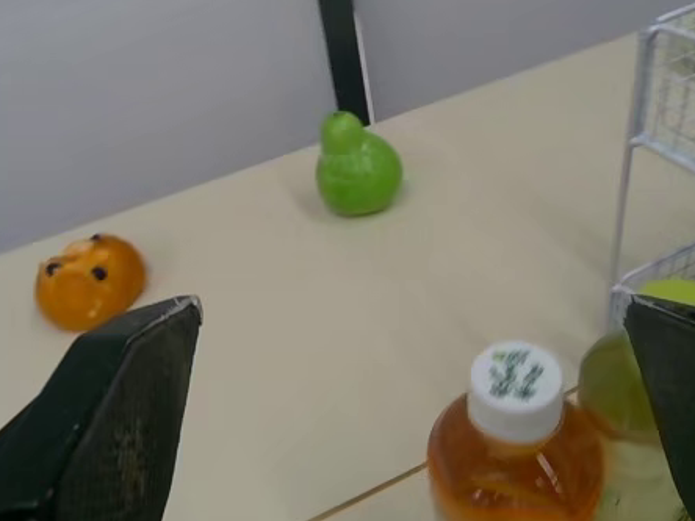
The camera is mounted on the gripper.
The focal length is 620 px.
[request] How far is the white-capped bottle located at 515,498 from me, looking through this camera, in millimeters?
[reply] Around 201 millimeters.
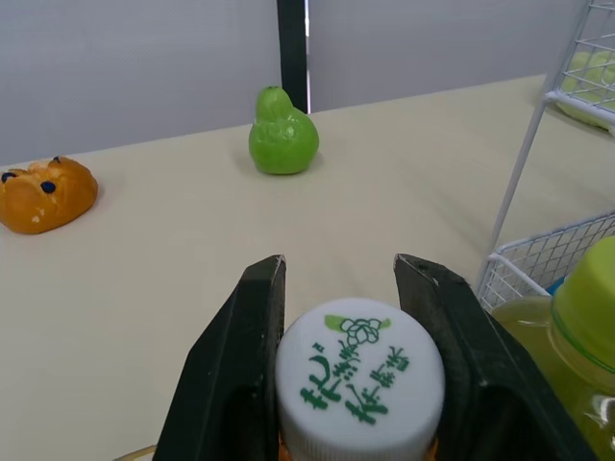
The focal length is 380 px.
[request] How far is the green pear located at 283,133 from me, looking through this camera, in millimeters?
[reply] Around 382 millimeters.
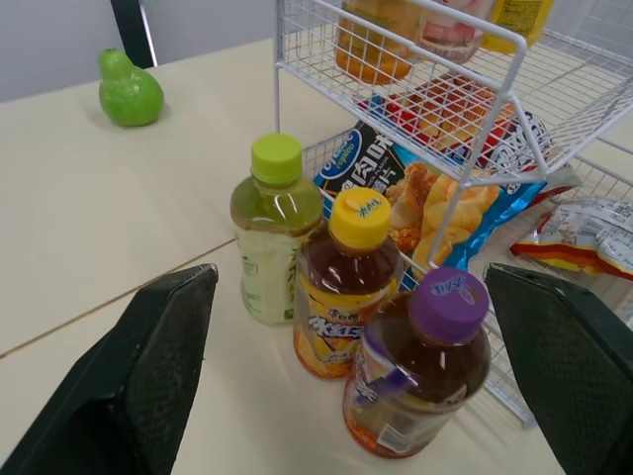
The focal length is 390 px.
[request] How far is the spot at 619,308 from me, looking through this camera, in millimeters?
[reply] Around 330 millimeters.
